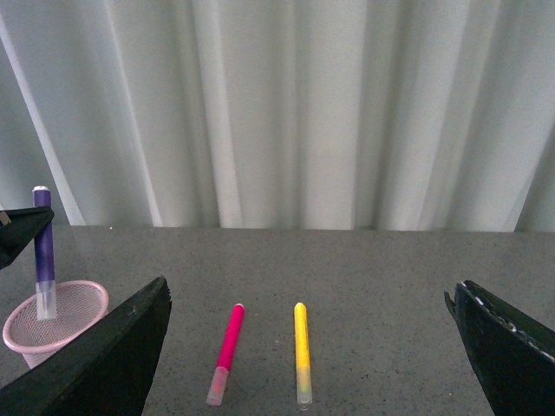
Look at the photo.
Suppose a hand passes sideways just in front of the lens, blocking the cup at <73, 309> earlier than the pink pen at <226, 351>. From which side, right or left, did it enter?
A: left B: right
A
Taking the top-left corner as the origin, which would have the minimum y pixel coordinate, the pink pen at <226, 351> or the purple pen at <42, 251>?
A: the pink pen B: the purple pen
B
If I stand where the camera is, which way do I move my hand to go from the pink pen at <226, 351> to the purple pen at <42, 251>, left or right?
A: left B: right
A
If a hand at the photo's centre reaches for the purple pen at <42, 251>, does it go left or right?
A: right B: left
B
